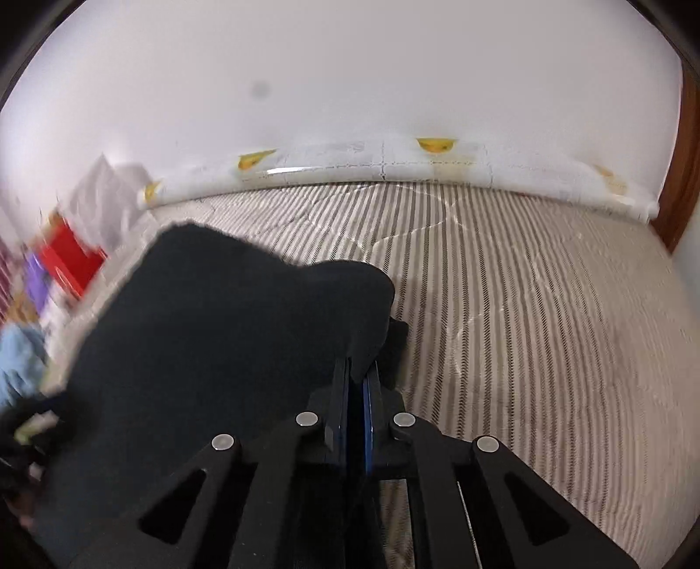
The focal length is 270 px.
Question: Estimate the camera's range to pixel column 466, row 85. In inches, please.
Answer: 8.7

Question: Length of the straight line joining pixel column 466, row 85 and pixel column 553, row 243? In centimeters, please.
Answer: 20.4

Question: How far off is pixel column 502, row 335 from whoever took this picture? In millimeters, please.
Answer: 167

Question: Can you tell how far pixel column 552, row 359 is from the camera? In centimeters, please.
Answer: 14.9

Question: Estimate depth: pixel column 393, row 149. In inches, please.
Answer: 11.2

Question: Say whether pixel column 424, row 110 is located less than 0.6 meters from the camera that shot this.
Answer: yes

